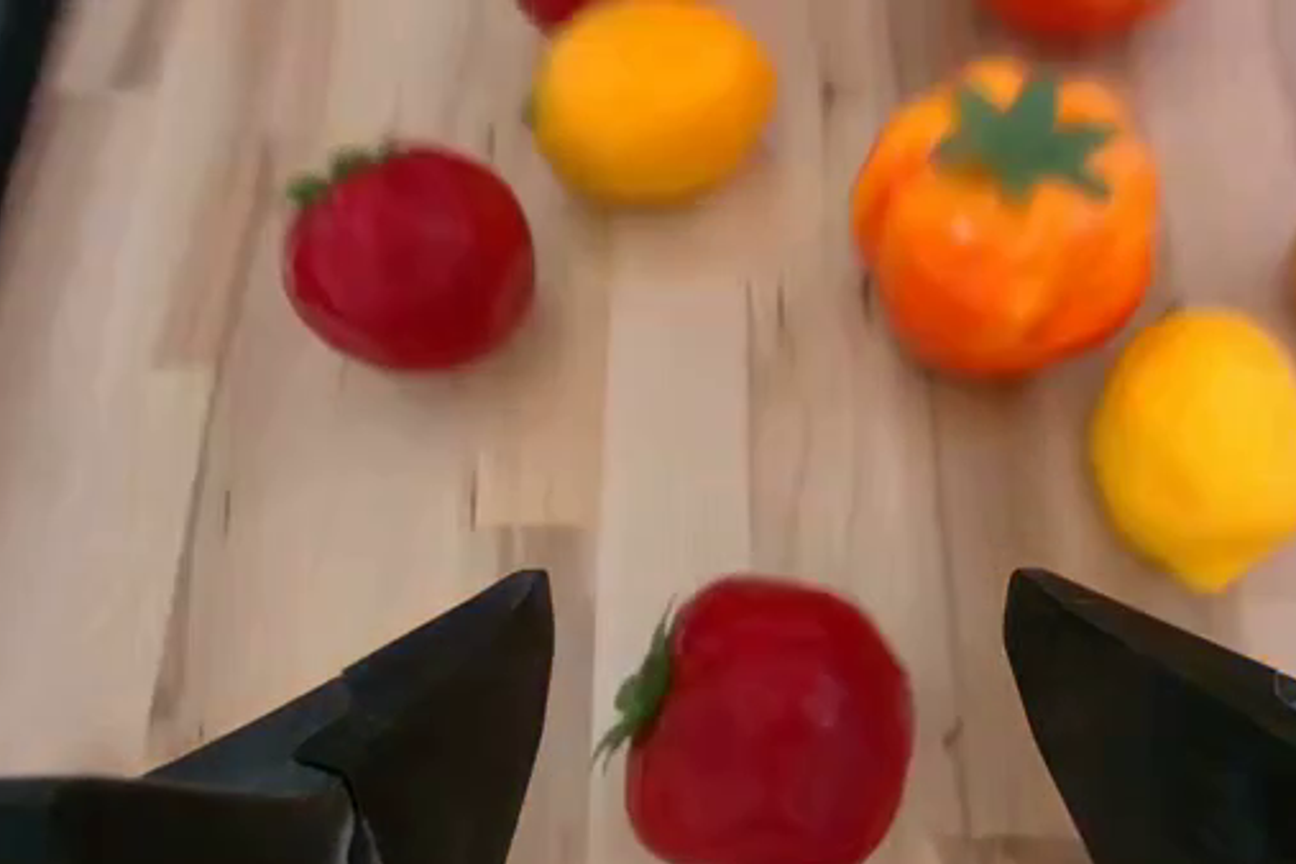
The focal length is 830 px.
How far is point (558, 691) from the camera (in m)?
0.231
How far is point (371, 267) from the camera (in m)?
0.207
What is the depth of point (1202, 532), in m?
0.195
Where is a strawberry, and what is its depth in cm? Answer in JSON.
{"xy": [757, 729], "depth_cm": 16.3}
